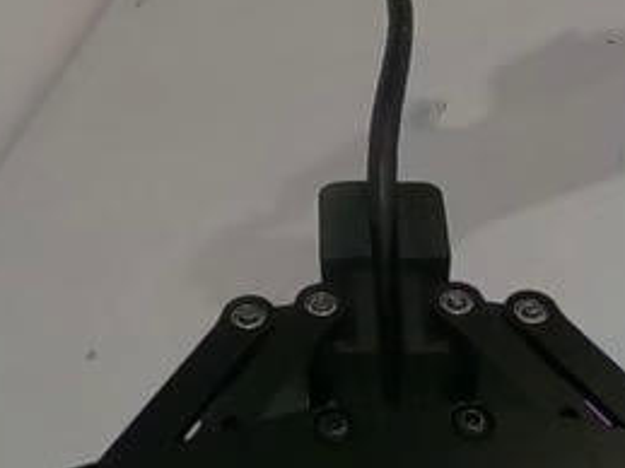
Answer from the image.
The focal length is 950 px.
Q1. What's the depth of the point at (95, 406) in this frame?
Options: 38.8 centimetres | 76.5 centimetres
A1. 38.8 centimetres

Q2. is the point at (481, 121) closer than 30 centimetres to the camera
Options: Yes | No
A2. No

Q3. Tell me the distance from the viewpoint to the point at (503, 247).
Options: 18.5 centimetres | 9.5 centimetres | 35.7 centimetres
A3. 35.7 centimetres

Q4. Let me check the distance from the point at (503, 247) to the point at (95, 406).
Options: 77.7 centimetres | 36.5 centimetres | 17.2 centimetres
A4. 17.2 centimetres

